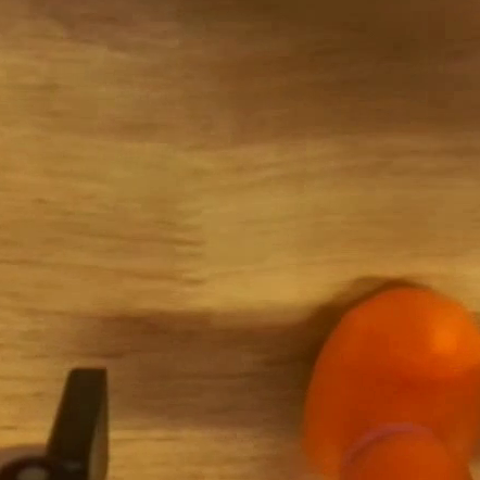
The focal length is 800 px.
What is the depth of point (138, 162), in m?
0.170
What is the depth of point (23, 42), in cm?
16.3
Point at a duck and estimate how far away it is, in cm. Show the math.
Position in the image: (395, 405)
Opposite edges: (303, 415), (479, 439)
Size in pixels = sqrt((479 - 303)^2 + (439 - 415)^2) = 178 px
Actual size: about 3.5 cm
Distance = focal length * actual size / size in pixels = 800 * 3.5 / 178 = 15.7 cm
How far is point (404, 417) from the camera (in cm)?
15.5
